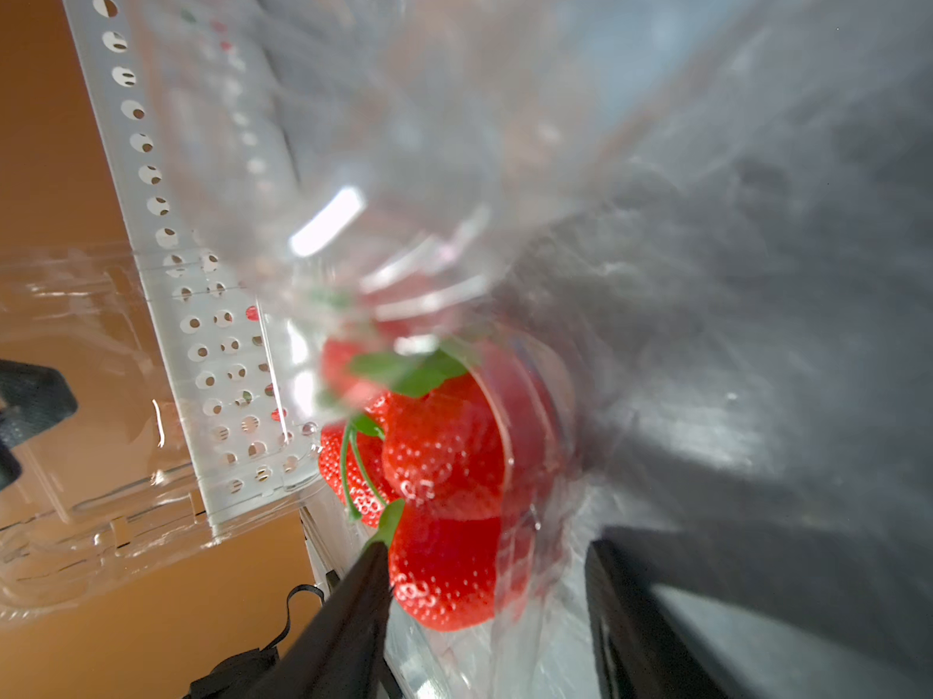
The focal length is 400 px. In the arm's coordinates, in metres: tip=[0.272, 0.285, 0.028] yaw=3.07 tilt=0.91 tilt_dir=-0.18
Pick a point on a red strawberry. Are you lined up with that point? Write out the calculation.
Red strawberry: pixel (443, 553)
Going straight down, the gripper lands at: (492, 564)
Error right in the picture ≈ -0.004 m
Error up in the picture ≈ 0.006 m
Picture right, in the arm's axes = (cos(yaw), sin(yaw)) = (cos(3.07), sin(3.07)) = (-0.997, 0.072)
Picture up, in the arm's axes = (-sin(yaw), cos(yaw)) = (-0.072, -0.997)
Move = error right × picture right + error up × picture up = -0.004 × (-0.997, 0.072) + 0.006 × (-0.072, -0.997) = (0.004, -0.006) m
New position = tip + move = (0.272, 0.285) + (0.004, -0.006) = (0.276, 0.279) m
Length of the move = √(0.004² + (-0.006)²) = 0.007 m
Lined up (within 0.02 m)? 0.007 < 0.02, so yes
